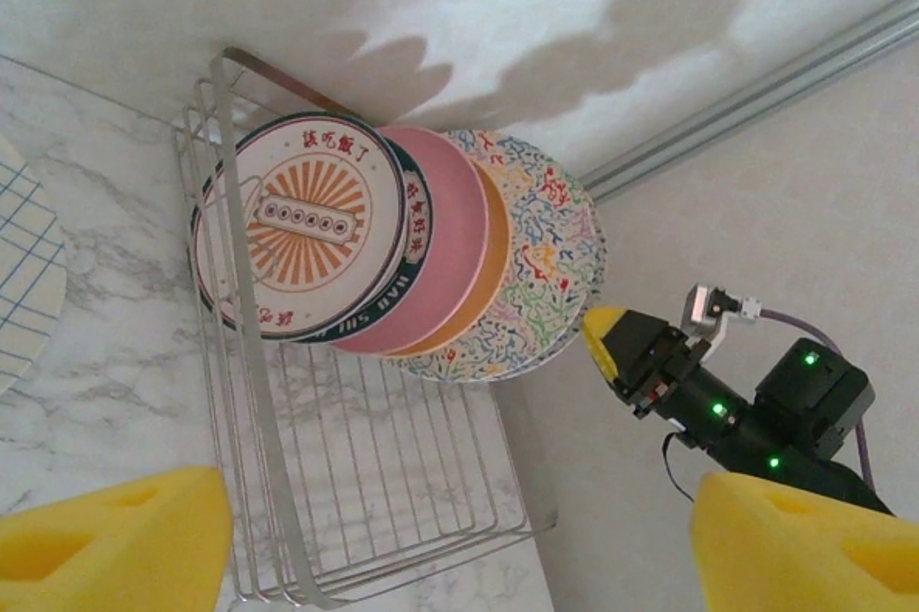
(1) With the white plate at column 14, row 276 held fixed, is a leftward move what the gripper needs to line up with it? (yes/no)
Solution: Yes
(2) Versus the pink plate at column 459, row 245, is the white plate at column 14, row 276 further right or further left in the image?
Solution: Left
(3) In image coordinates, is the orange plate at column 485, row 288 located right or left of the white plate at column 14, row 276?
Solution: Right
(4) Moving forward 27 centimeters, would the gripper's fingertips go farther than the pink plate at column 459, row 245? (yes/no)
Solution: No
